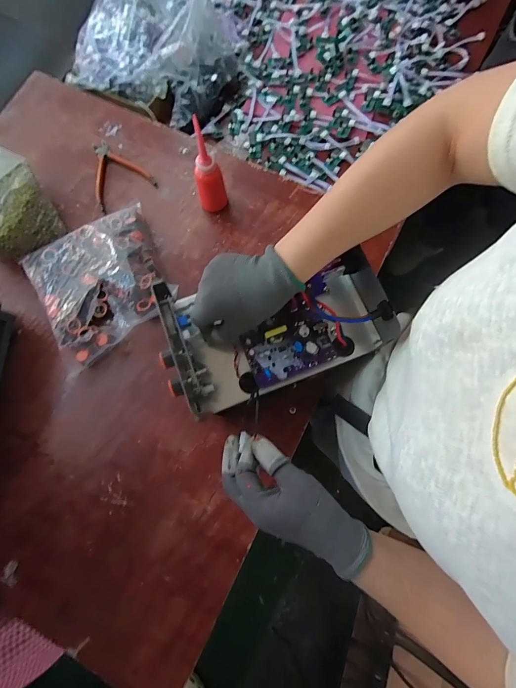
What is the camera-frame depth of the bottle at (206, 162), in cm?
53.1
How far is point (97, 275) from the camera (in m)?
0.508
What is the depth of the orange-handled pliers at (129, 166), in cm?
61.6
